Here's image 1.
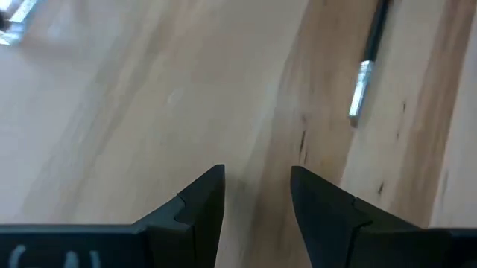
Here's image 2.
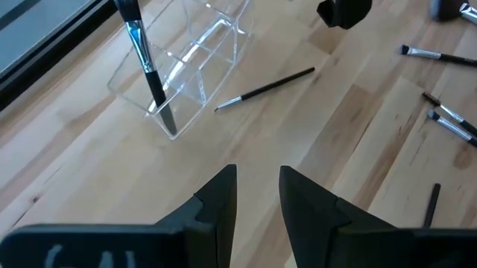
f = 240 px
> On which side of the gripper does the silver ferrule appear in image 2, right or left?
left
